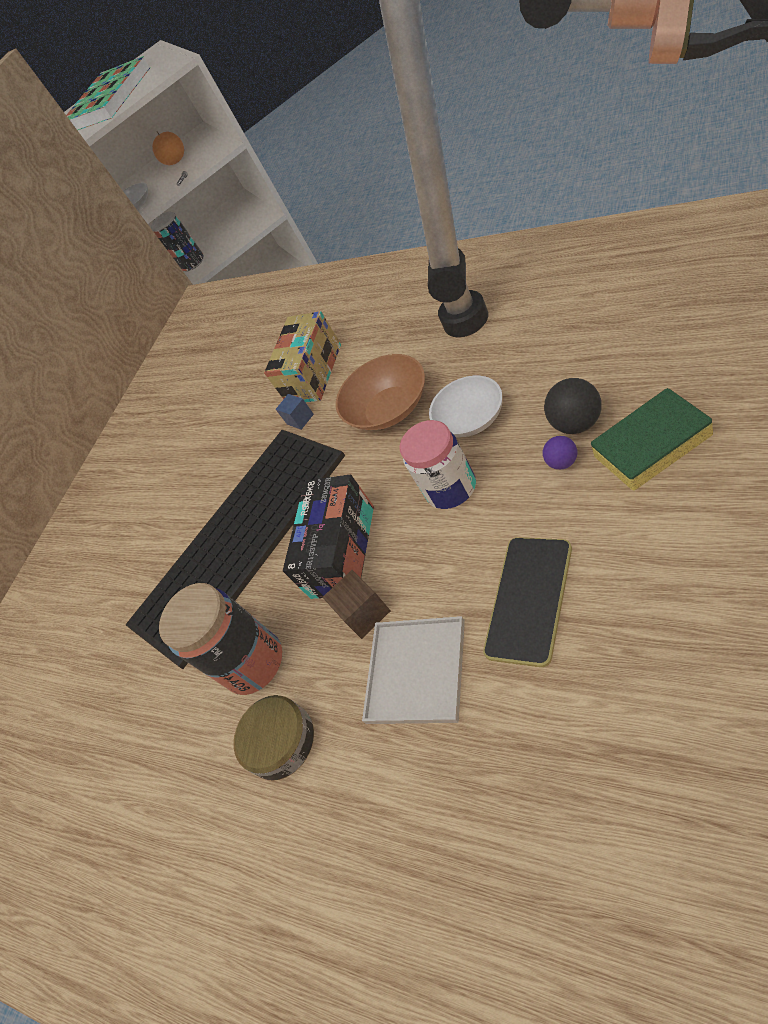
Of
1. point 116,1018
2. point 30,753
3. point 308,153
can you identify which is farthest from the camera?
point 308,153

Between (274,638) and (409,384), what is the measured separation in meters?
0.41

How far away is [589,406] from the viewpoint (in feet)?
2.73

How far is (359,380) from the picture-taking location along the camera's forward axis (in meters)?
1.06

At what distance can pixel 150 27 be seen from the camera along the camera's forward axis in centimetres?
309.1

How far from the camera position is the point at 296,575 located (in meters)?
0.85

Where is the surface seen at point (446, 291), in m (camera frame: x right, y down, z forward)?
(0.086, -0.305, 0.998)

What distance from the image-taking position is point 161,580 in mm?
1005

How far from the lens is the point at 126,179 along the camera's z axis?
171.0 centimetres

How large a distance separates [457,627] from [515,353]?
41.5 centimetres

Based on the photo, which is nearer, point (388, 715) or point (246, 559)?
point (388, 715)

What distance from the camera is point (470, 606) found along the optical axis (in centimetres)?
80.4

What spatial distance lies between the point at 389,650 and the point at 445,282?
0.51 metres

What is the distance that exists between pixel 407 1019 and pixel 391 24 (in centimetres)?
93.9

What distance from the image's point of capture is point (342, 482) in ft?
2.91

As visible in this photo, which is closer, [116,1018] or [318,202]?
[116,1018]

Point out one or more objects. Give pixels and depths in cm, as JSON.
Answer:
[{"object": "phone", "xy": [528, 602], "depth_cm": 76.9}, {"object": "jar", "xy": [437, 464], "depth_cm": 82.7}]

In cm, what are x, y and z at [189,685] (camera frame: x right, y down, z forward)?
(-24.2, 21.6, 89.9)
